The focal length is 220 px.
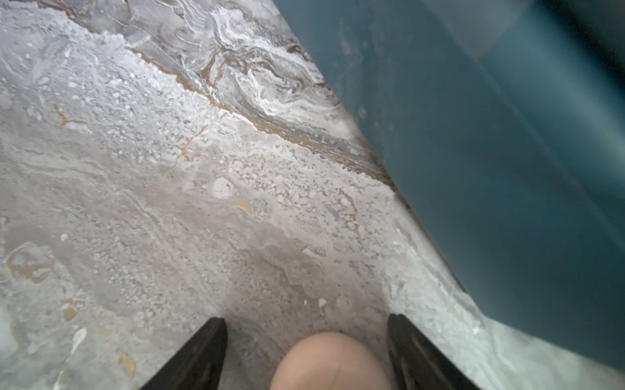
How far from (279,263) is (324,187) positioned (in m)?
0.040

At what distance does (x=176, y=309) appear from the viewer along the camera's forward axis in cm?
9.8

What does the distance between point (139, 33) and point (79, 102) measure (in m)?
0.048

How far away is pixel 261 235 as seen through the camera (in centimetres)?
10.5

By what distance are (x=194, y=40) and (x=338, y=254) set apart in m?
0.134

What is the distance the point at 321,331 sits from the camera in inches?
3.85

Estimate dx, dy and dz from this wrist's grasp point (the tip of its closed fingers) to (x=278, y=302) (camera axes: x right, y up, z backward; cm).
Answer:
(-1.3, 0.7, -0.4)

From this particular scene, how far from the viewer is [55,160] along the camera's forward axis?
0.109 meters

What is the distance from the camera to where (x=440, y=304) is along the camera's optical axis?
10.0cm

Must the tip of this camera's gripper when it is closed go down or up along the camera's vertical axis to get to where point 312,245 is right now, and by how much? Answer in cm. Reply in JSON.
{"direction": "up", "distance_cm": 3.0}

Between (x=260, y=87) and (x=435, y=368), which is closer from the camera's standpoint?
(x=435, y=368)

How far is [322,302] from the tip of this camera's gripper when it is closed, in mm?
10

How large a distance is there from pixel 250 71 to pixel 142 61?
0.193 feet

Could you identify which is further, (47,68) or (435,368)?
(47,68)

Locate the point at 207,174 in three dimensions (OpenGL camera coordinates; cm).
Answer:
(-5.0, 1.2, -10.9)

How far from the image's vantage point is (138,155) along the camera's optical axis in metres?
0.110

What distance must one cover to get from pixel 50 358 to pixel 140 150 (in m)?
0.093

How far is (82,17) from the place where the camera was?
12.3 centimetres

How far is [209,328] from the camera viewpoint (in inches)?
3.29

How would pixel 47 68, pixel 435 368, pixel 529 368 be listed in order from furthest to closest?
pixel 47 68 → pixel 529 368 → pixel 435 368

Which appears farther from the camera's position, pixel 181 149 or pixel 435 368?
pixel 181 149

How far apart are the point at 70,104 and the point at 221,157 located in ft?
0.278

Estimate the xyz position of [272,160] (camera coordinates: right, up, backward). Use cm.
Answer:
(-1.7, 1.9, -11.1)

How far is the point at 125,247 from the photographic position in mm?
102

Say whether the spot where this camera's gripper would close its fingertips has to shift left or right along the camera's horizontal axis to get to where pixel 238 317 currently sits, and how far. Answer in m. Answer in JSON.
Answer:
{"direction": "left", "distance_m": 0.031}

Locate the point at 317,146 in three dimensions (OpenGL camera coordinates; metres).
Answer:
(0.005, 0.025, -0.113)

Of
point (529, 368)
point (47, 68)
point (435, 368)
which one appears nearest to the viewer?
point (435, 368)
